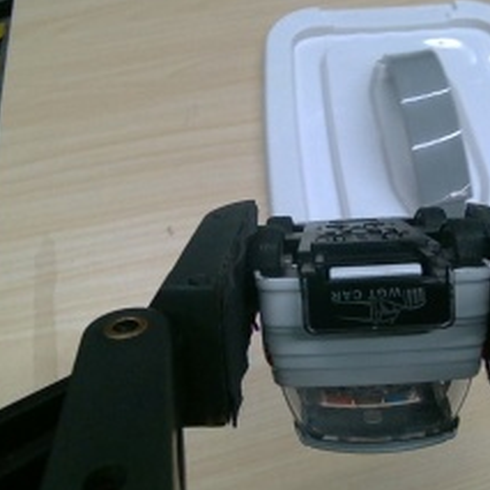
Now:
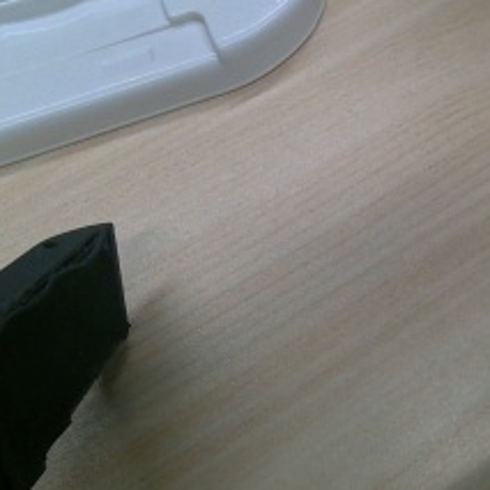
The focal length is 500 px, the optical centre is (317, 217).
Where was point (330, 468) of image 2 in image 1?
out of view
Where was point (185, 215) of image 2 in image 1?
out of view
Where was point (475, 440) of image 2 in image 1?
out of view
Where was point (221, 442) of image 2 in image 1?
out of view
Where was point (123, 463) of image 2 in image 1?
out of view
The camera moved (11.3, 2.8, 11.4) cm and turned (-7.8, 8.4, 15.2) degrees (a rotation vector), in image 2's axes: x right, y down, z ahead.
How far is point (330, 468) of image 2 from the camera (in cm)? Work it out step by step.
In image 1: out of view, so can't triangulate
Estimated depth ≈ 8.6 cm
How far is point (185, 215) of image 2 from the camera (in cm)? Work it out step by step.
In image 1: out of view, so can't triangulate
Estimated depth ≈ 10.7 cm
